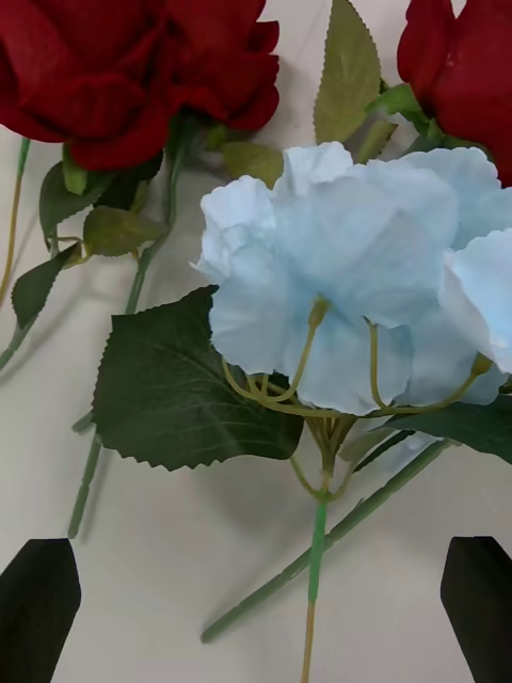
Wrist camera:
Is the point at (332, 422) at less than 3 inches from the camera?
[A] No
[B] Yes
A
At what distance from the camera does the point at (32, 67) appear?
[A] 6.4 inches
[B] 1.6 inches
[C] 4.0 inches
[D] 2.5 inches
A
Depth ordering question: the point at (248, 388) in front of the point at (267, 173) relative to the camera?
[A] Yes
[B] No
A
How far back from the lens is the point at (286, 509)?
[A] 8.3 inches
[B] 4.1 inches
A
